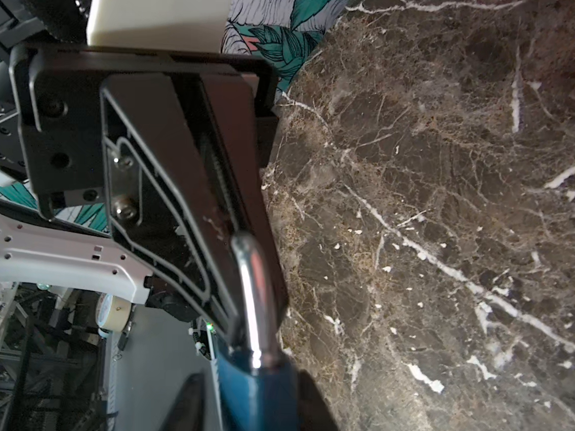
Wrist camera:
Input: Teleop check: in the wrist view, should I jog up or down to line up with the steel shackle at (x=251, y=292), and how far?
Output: In the gripper's frame, the steel shackle at (x=251, y=292) sits relative to its pointing line, up or down, at 3.3 centimetres up.
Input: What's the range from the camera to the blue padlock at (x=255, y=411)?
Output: The depth of the blue padlock at (x=255, y=411) is 7.3 centimetres.
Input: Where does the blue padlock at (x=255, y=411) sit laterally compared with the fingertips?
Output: Lining my fingers up with the blue padlock at (x=255, y=411) takes a sideways move of 0.3 centimetres to the right.
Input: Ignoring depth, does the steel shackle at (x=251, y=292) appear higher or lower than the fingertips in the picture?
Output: The steel shackle at (x=251, y=292) is higher in the picture.
